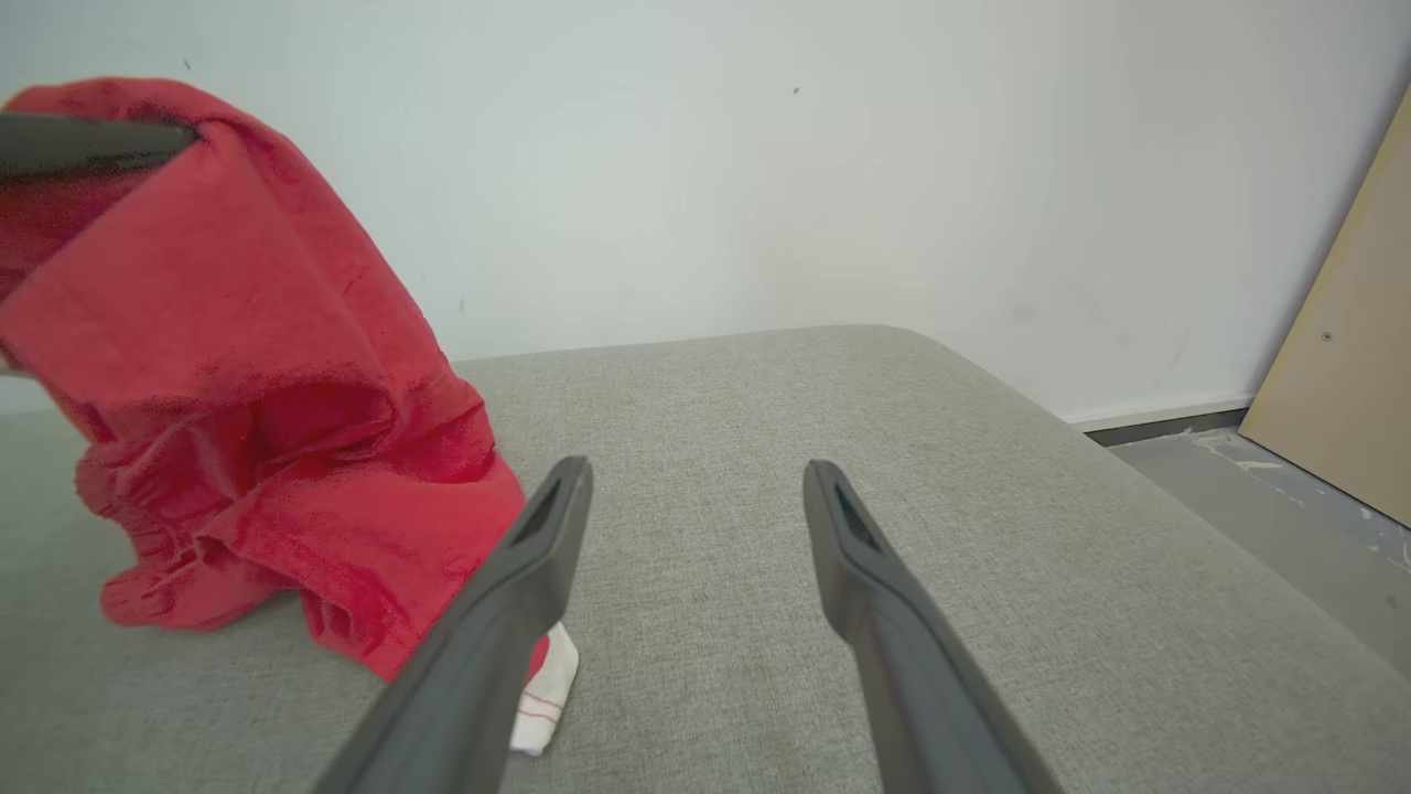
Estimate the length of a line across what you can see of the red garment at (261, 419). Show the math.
Real span ≈ 19.1 cm
Endpoints: (131, 80), (352, 656)
Span in pixels = √((352 − 131)² + (656 − 80)²) = 617 px
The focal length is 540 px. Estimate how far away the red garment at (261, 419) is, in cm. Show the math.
Depth = focal length × real span ÷ span in pixels = 540 × 19.1 ÷ 617 = 16.7 cm
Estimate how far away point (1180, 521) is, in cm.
26.8
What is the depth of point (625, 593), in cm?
22.3
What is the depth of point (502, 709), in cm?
6.9
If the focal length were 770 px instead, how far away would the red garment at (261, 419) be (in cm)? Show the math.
Depth = focal length × real span ÷ span in pixels = 770 × 19.1 ÷ 617 = 23.8 cm
